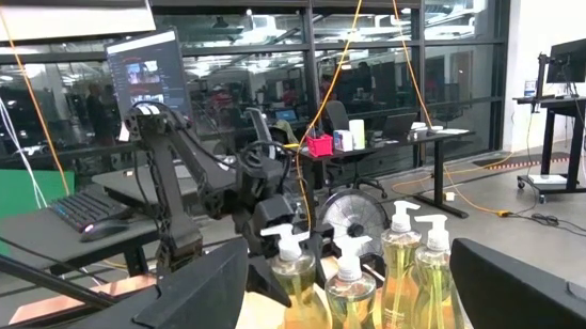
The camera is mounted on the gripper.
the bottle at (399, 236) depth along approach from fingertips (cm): 38.2
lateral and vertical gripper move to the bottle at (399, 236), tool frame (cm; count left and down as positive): (-11.1, 19.5)
